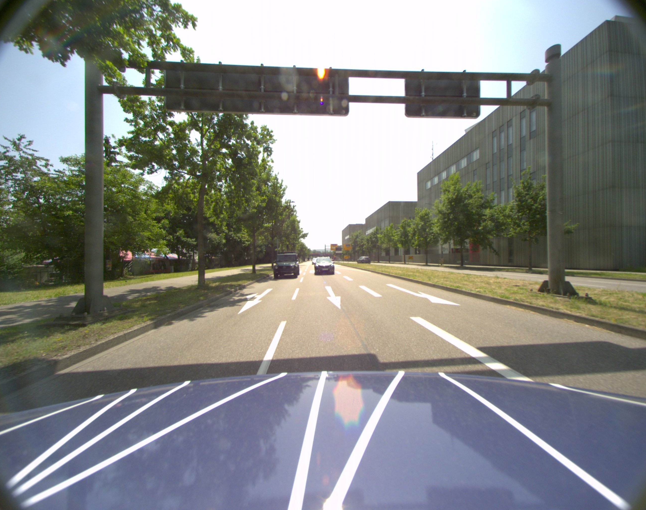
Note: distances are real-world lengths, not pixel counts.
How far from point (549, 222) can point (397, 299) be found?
4820 mm

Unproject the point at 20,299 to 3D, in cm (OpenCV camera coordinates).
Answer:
(-1299, 191, 987)

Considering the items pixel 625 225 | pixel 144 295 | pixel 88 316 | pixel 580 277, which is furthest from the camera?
pixel 625 225

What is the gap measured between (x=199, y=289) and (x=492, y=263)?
131ft

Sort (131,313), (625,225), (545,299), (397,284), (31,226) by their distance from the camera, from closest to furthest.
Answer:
(545,299) → (131,313) → (397,284) → (31,226) → (625,225)

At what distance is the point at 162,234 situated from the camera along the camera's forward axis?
2064cm

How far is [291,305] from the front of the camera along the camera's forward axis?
7.91 meters

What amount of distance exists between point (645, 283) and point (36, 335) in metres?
25.9

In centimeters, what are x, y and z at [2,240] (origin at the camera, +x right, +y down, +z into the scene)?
(-1767, -79, 1271)

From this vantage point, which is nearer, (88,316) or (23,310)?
(88,316)

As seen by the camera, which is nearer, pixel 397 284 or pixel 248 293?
pixel 248 293

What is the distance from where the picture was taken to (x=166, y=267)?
29070 millimetres

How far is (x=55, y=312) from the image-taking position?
22.8ft

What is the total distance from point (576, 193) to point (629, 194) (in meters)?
3.43

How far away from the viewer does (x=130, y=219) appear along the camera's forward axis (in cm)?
2002

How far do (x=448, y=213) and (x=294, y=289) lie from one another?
25826 mm

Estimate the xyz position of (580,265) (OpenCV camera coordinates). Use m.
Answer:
(26.56, 1.15, 23.38)

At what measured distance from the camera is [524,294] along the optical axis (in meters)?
7.57

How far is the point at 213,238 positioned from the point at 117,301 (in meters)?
25.1

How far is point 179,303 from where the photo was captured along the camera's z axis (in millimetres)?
8133

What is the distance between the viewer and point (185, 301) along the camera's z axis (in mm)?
8380

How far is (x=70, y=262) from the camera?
15.8 meters
